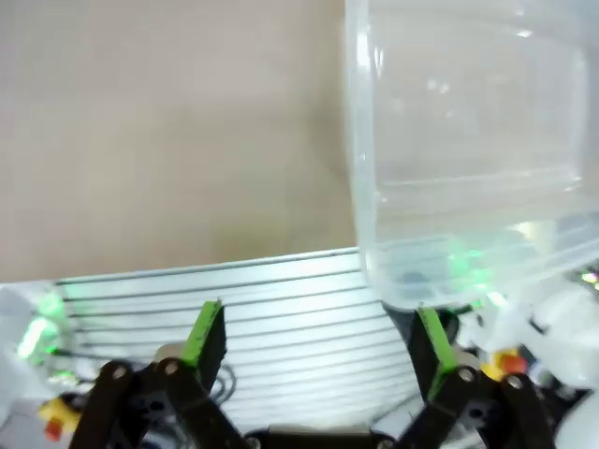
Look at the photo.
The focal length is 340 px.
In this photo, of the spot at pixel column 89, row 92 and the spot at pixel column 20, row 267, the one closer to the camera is the spot at pixel column 89, row 92.
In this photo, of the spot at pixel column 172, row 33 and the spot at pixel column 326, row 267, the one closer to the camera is the spot at pixel column 172, row 33.
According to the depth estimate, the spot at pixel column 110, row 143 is 22.6 cm from the camera.
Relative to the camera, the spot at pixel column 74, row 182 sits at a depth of 23.2 cm.
